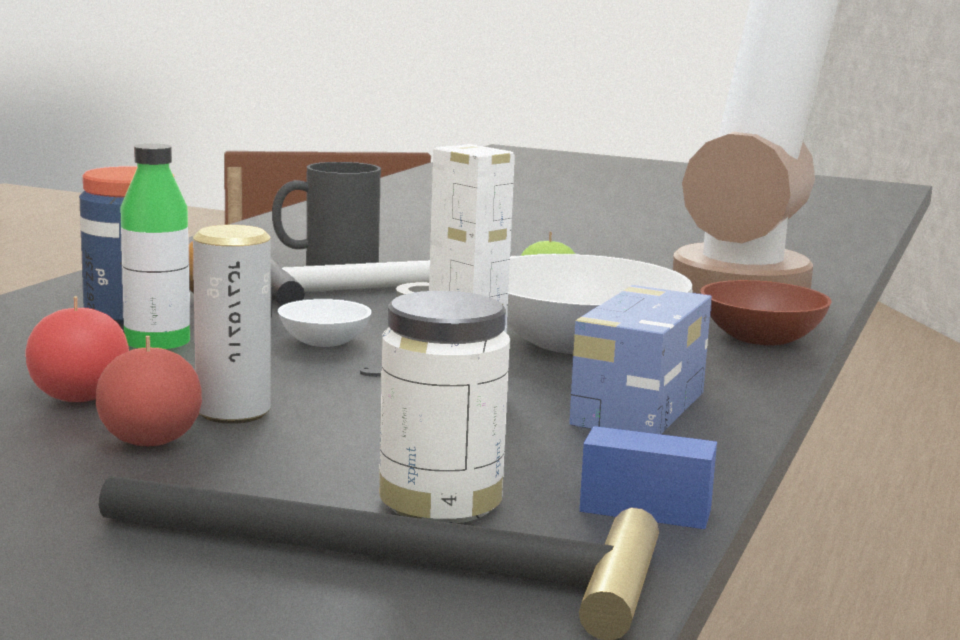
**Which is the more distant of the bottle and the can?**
bottle

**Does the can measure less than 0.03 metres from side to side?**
No.

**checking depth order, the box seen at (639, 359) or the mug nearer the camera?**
box

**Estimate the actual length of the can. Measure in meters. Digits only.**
0.139

